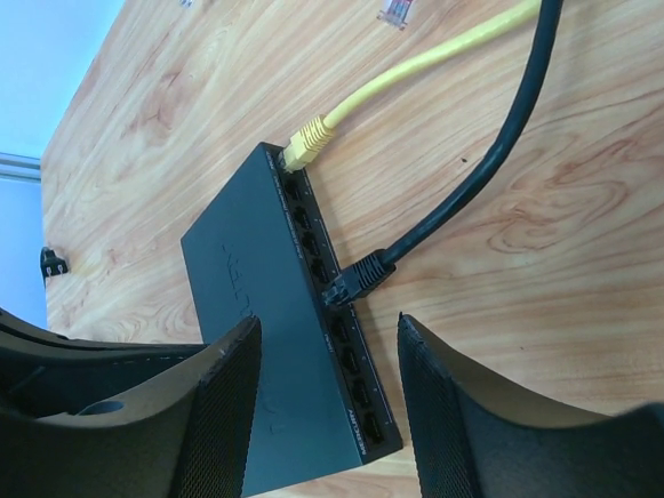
To line the gripper up with the yellow plug near (313, 136), it needs to move 0.8 cm to the left.
The horizontal offset in the image from the tool tip to the black plug near (359, 279) is 1.2 cm to the right.
The black plug near (359, 279) lies ahead of the gripper tips, along the gripper axis, by 3.5 cm.
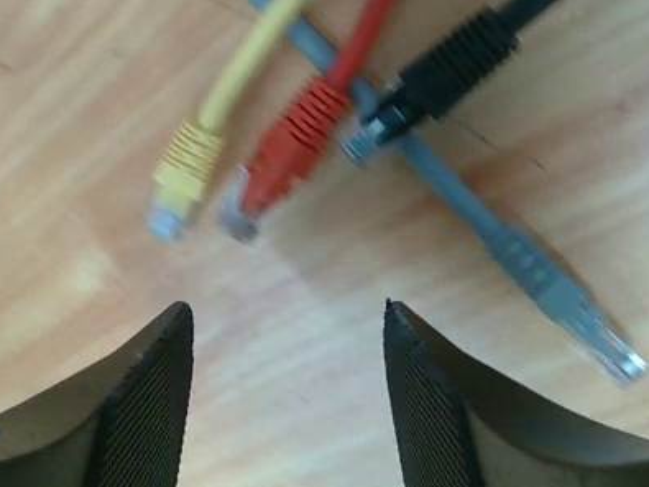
To line the gripper up with the yellow plug near (189, 160), it needs to move 2.6 cm to the left.
The yellow plug near (189, 160) lies ahead of the gripper tips, along the gripper axis, by 4.2 cm.
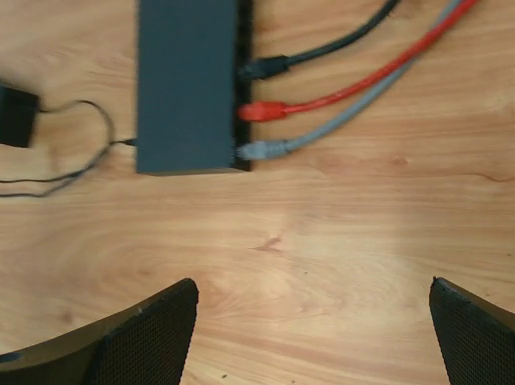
To line the gripper up with the red plug, it needs to move 3.7 cm to the left.
The red plug lies ahead of the gripper tips, along the gripper axis, by 16.2 cm.
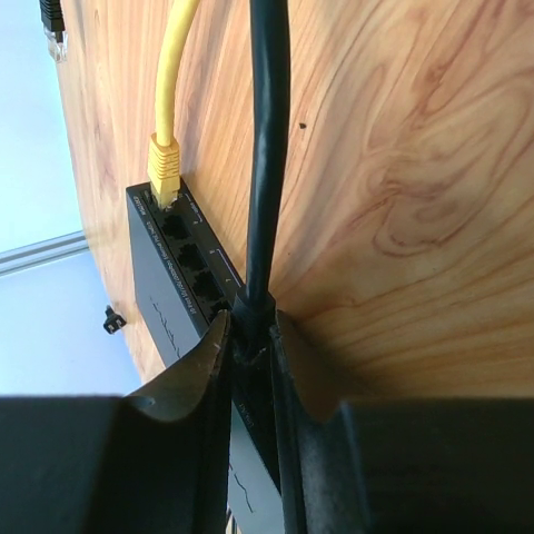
To line the gripper up with the yellow plug, it needs to move 3.3 cm to the left.
The yellow plug lies ahead of the gripper tips, along the gripper axis, by 4.7 cm.
